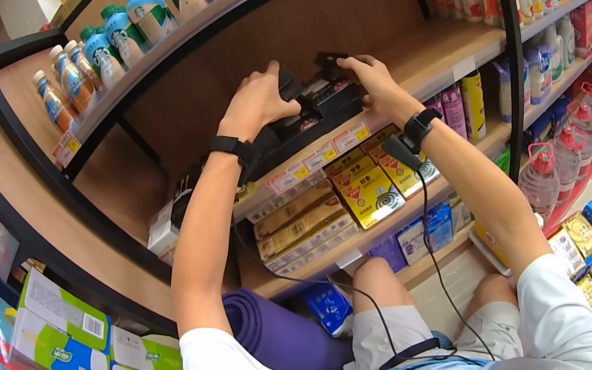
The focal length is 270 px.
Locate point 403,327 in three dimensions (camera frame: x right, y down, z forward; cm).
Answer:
(26.8, 37.9, 59.0)

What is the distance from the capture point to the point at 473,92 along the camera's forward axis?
58.5cm

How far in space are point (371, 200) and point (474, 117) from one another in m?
0.401

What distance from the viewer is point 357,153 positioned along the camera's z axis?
2.733ft

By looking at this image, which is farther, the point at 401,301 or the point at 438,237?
the point at 438,237

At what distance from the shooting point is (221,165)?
358mm

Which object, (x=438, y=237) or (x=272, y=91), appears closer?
(x=272, y=91)

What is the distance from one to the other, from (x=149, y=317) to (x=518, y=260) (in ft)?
2.226

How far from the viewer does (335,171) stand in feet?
2.768

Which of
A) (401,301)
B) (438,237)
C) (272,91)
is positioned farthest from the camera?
(438,237)

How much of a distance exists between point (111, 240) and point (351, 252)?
0.627 meters

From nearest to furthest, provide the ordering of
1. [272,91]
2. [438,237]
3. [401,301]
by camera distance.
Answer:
1. [272,91]
2. [401,301]
3. [438,237]

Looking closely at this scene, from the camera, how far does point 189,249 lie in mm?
311

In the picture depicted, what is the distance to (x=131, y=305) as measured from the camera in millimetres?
477

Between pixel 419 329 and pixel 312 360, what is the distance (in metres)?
0.301

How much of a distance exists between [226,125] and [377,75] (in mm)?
255

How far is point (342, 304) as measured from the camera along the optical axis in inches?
30.34

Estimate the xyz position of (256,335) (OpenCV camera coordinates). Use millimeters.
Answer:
(-90, 312, 494)

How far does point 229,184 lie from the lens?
1.179 feet

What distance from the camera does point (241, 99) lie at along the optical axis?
395mm

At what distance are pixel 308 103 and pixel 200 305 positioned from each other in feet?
1.406

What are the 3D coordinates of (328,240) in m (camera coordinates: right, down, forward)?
(0.086, 0.150, 0.712)
